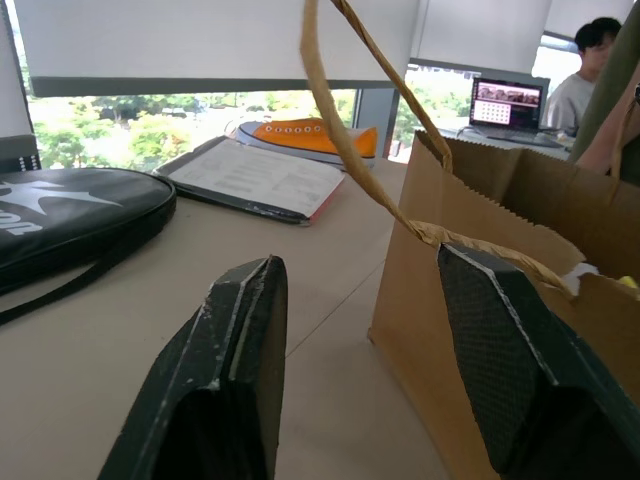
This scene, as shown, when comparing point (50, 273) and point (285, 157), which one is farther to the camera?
point (285, 157)

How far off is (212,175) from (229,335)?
0.50 m

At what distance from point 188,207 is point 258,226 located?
0.10m

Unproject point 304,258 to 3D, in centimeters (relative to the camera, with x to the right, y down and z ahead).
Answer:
(-1.7, 1.9, 41.3)

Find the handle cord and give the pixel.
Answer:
[336,131]

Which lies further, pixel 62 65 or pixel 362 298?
pixel 62 65

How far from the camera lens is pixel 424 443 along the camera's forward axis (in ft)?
0.74

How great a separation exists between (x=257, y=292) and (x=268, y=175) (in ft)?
1.61

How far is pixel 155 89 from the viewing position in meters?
0.72

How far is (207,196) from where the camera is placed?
1.663ft

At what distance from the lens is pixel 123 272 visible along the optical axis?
14.13 inches

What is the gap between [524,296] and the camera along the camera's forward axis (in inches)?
2.72

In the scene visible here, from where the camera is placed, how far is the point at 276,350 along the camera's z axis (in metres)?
0.07

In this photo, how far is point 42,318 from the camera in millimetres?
293

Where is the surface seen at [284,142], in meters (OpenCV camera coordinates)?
(-0.063, -0.172, 0.699)

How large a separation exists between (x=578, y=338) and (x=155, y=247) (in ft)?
1.31

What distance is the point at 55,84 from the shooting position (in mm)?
587
